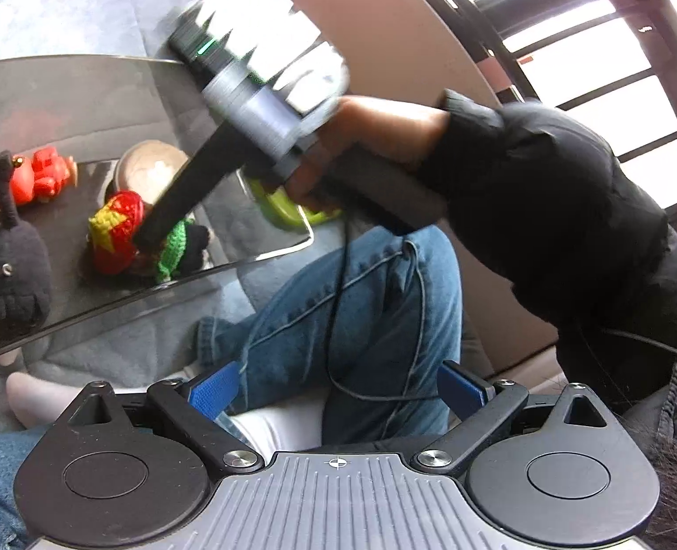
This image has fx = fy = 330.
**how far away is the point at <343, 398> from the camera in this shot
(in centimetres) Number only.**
36.5

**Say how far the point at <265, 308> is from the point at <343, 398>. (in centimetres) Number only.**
13.6

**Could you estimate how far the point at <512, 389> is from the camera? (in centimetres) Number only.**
9.0

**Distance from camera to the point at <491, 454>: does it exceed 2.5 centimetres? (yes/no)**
Yes.

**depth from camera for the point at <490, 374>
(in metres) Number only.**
0.673

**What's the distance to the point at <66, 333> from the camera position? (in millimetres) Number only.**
205

